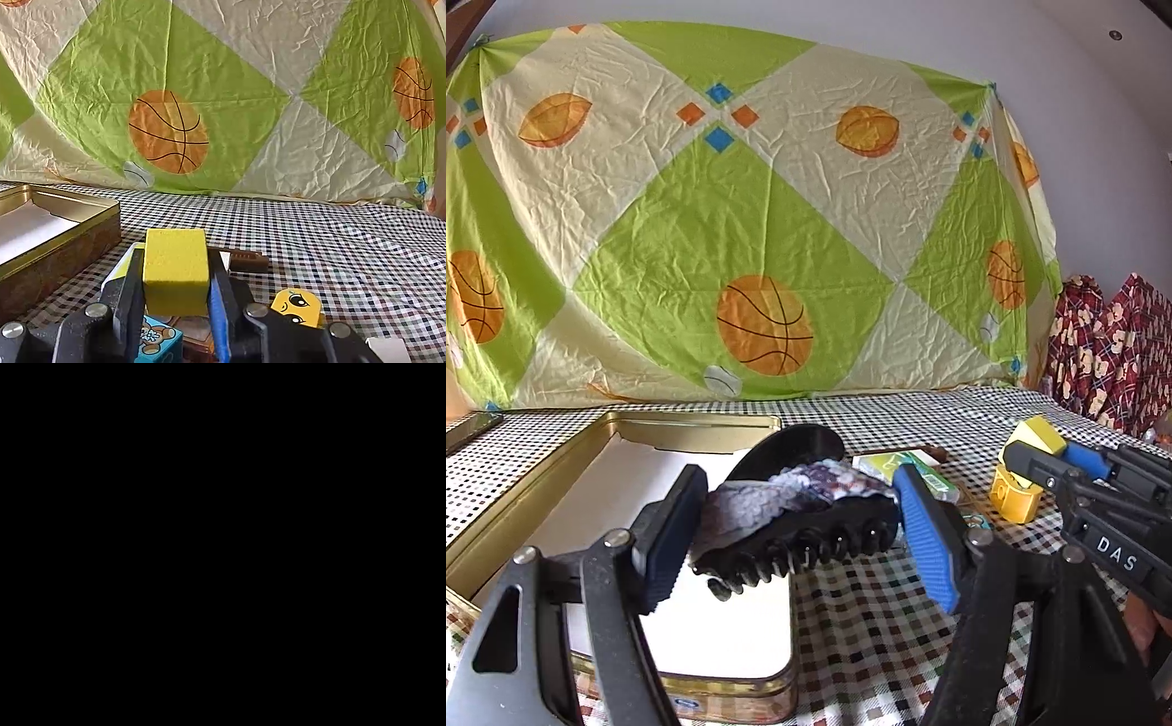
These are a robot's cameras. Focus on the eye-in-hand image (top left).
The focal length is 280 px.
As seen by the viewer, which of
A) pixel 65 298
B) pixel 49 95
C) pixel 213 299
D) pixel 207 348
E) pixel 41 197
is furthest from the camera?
pixel 49 95

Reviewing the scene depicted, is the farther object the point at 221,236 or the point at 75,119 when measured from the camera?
the point at 75,119

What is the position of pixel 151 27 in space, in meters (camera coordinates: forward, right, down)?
(0.463, -0.127, -0.297)

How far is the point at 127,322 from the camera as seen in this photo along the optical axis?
0.070 meters

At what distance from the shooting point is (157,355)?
0.132 metres

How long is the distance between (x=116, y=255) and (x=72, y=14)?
498 mm

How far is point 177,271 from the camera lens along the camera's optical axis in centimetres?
9.7

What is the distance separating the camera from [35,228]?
0.319m

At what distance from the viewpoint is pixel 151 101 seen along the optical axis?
0.495 metres

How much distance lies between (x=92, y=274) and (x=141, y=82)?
372mm

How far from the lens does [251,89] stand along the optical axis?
49.7 centimetres

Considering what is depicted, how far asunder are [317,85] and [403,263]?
0.351 metres

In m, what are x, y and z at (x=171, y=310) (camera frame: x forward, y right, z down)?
(0.103, -0.019, 0.053)

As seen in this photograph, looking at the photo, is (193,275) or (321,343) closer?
(321,343)

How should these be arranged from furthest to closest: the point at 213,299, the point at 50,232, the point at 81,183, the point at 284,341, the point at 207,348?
the point at 81,183
the point at 50,232
the point at 207,348
the point at 213,299
the point at 284,341

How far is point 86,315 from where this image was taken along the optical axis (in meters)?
0.068

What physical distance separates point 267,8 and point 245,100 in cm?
19.7

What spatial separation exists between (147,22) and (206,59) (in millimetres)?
140

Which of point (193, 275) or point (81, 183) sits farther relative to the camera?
point (81, 183)

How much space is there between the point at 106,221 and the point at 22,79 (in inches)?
17.86

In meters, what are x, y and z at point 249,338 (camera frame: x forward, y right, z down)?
(0.072, 0.010, 0.045)

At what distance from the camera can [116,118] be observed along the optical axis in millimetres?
501

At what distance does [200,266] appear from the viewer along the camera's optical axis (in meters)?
0.100
